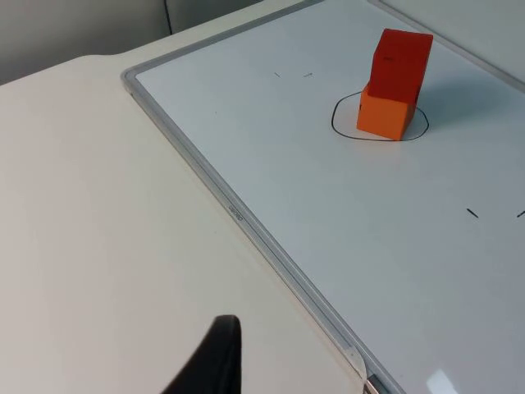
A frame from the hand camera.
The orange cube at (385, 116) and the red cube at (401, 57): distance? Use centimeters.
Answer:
About 6.9 centimeters, straight-line.
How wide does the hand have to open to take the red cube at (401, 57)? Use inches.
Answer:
Approximately 2.0 inches.
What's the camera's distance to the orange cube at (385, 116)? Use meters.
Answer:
Close to 0.534 meters.
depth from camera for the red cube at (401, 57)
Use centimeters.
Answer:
I'd say 48.5 centimeters.
